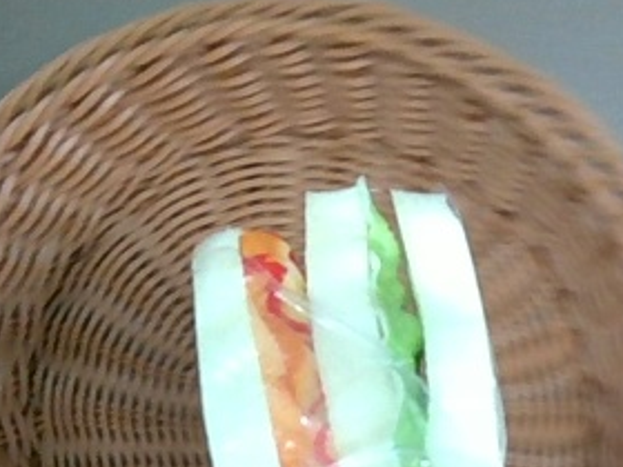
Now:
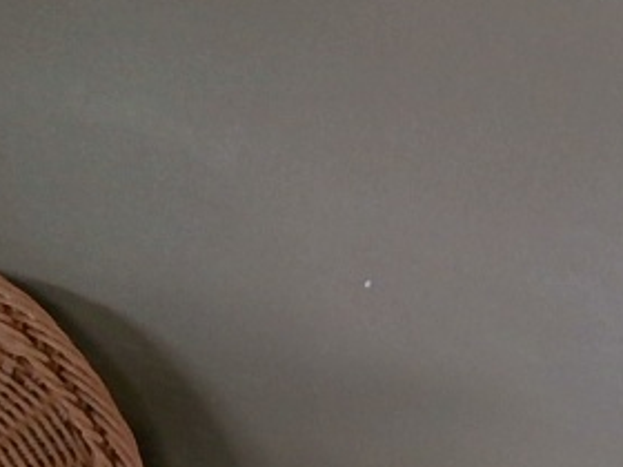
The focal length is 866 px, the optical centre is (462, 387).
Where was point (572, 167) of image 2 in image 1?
out of view
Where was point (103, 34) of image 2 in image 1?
out of view
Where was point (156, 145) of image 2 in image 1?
out of view
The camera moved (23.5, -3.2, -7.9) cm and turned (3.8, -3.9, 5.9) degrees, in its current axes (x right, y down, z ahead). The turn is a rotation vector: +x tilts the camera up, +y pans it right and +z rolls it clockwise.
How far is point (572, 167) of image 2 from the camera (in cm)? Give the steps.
Match in image 1: out of view, so can't triangulate
Estimated depth ≈ 38.9 cm
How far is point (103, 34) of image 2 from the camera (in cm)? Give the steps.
Match in image 1: out of view, so can't triangulate
Estimated depth ≈ 40.2 cm
